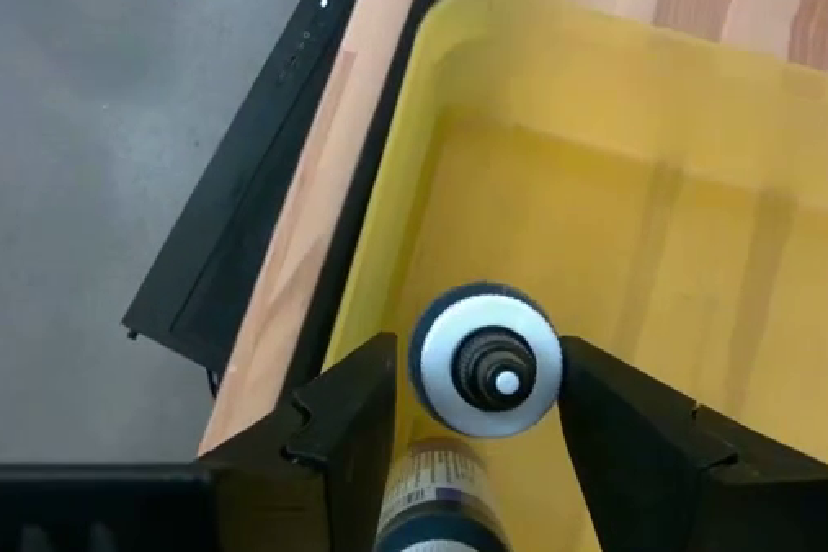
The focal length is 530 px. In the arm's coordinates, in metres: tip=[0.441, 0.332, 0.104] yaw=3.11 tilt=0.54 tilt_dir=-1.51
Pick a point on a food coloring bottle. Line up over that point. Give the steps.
Food coloring bottle: pixel (482, 365)
Where the gripper would land: (487, 363)
Offset right in the image: about -0.001 m
Offset up in the image: about -0.001 m
Image right, in the arm's axes = (cos(yaw), sin(yaw)) = (cos(3.11), sin(3.11)) = (-1.000, 0.032)
Image up, in the arm's axes = (-sin(yaw), cos(yaw)) = (-0.032, -1.000)
Move = offset right * image right + offset up * image up = -0.001 * (-1.000, 0.032) + (-0.001) * (-0.032, -1.000) = (0.001, 0.001) m
Goal = tip + move = (0.441, 0.332) + (0.001, 0.001) = (0.442, 0.333) m
Length of the move = sqrt(0.001^2 + 0.001^2) = 0.001 m
Lined up already (within 0.02 m)? 0.001 < 0.02, so yes
